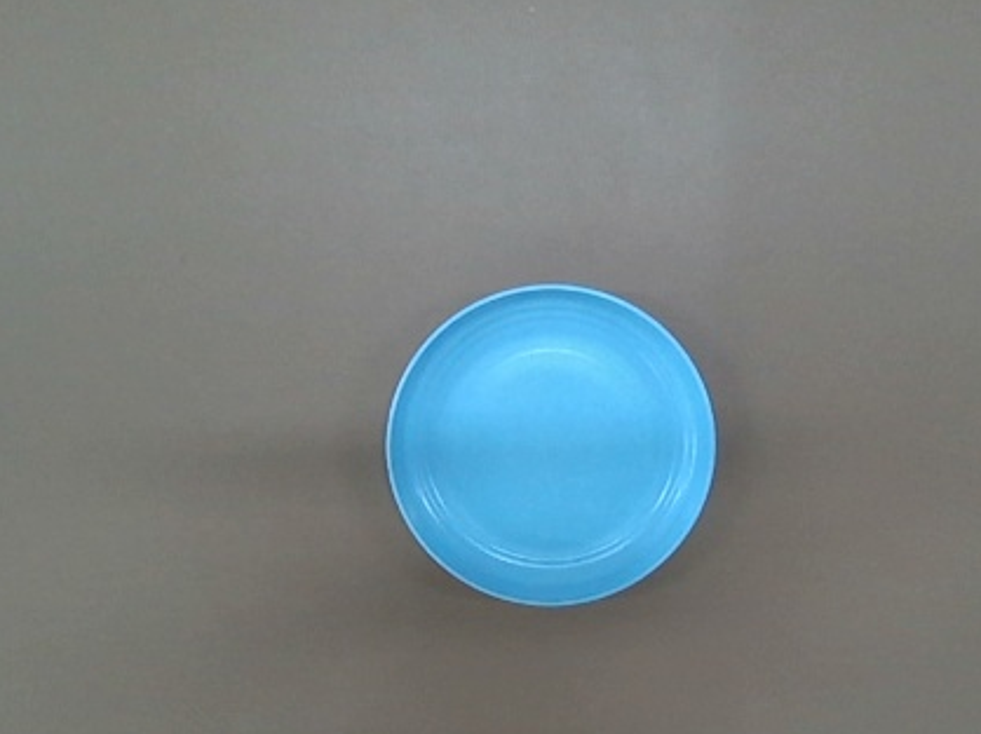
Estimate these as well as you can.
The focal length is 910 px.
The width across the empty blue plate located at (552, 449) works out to 19.8 centimeters.
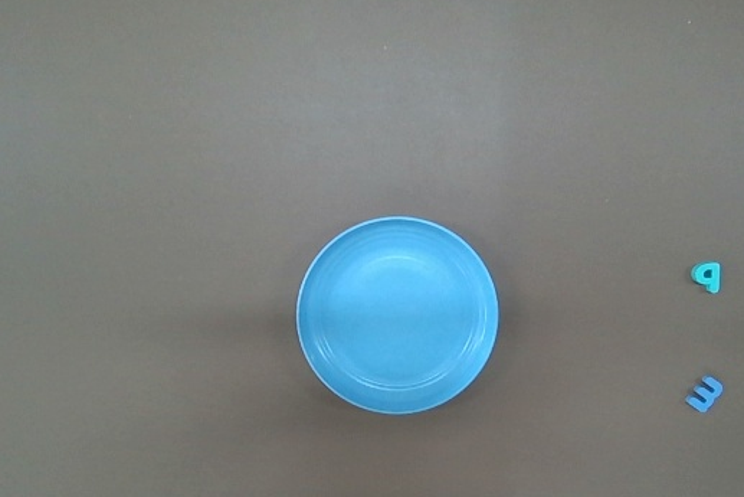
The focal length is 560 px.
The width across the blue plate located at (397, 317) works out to 19.7 centimeters.
